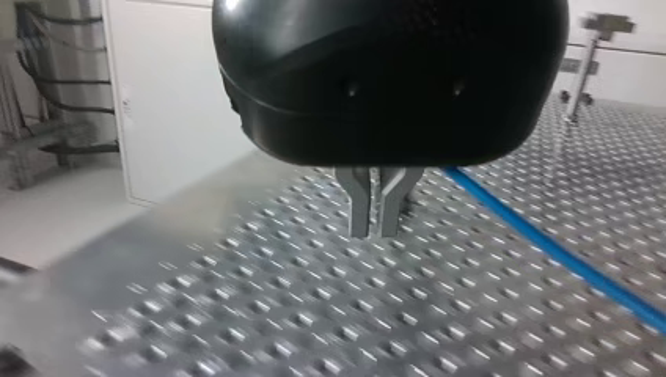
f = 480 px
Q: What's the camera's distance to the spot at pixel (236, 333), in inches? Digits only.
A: 7.4
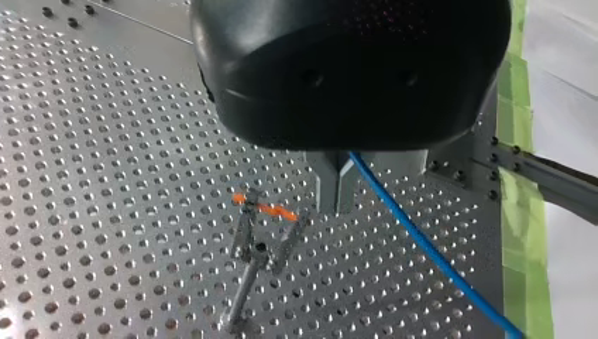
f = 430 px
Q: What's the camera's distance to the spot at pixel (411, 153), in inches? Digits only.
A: 19.1
